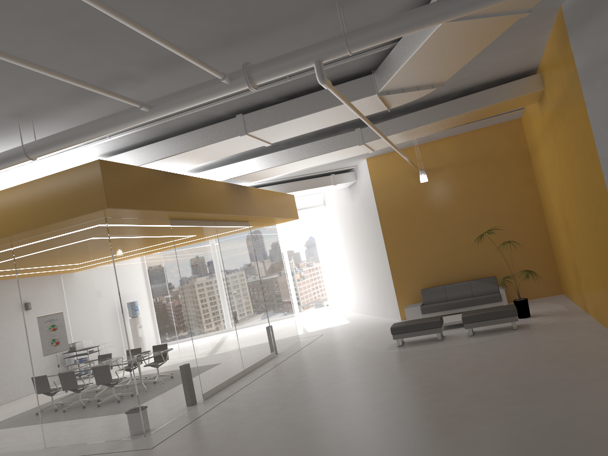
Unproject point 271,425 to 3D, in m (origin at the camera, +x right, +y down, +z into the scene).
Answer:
(-0.43, 2.60, 6.94)

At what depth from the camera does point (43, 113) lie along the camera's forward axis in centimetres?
662

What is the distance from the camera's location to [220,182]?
35.0 ft

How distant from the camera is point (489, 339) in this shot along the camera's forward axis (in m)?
9.42

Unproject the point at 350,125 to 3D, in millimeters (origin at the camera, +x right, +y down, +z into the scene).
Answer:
(912, -2030, 10437)

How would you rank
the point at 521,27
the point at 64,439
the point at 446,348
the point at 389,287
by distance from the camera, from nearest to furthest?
the point at 521,27
the point at 64,439
the point at 446,348
the point at 389,287

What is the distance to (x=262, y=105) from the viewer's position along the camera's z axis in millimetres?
8071

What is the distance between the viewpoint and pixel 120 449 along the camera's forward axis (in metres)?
7.30

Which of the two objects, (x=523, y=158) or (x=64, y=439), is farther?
(x=523, y=158)

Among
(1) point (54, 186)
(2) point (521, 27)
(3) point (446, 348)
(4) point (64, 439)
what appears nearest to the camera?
(2) point (521, 27)

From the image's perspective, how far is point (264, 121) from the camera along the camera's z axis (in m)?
7.90

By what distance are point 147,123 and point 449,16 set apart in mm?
4682

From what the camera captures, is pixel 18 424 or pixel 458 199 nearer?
pixel 18 424

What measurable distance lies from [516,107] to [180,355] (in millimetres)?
7638

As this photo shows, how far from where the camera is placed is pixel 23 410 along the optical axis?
27.5 ft

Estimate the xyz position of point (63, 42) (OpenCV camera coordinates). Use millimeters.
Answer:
(-2281, -1763, 5002)

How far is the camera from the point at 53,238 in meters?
8.20

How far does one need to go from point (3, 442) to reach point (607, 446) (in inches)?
339

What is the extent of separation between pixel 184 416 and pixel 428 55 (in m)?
6.47

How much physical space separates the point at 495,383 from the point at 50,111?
6593 millimetres

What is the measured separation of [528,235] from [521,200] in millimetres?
881

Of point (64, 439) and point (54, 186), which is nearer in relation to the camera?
point (54, 186)

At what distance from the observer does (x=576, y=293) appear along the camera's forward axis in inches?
423
